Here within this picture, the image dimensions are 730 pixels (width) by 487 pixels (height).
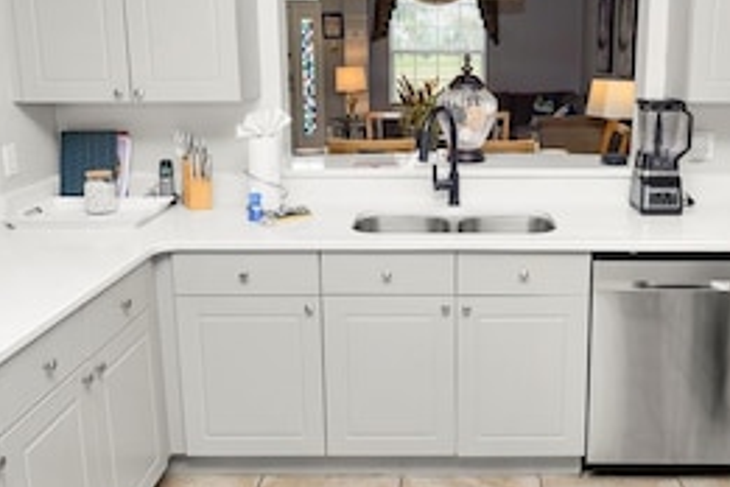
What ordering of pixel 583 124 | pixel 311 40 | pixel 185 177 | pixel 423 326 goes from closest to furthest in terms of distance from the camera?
pixel 423 326 < pixel 185 177 < pixel 583 124 < pixel 311 40

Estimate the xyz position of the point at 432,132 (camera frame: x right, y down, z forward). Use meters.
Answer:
(0.30, -0.47, 3.07)

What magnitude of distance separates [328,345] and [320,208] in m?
0.68

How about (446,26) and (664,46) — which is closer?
(664,46)

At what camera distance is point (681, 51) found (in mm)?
2621

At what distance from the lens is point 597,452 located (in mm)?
2586

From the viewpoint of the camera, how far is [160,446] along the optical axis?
2.69 meters

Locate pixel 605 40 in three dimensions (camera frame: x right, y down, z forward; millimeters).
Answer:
(2862, -2401, 8239)

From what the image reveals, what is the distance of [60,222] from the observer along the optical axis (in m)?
2.75

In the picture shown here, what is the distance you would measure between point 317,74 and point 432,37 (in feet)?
5.65

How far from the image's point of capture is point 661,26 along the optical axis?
2.75 metres

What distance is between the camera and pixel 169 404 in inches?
107

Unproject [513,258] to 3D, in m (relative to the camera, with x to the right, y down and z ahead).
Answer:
(0.51, 0.05, 2.42)

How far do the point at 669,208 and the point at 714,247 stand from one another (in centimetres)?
42

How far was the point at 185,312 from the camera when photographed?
2618 mm

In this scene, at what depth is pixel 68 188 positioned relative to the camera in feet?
10.2

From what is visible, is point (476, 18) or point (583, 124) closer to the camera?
point (583, 124)

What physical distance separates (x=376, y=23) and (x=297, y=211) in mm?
7066

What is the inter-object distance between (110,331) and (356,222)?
97cm

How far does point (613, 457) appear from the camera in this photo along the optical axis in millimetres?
2578

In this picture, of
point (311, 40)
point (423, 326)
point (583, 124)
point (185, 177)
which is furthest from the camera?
point (311, 40)

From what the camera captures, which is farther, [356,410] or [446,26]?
[446,26]

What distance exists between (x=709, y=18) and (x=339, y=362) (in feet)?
5.85
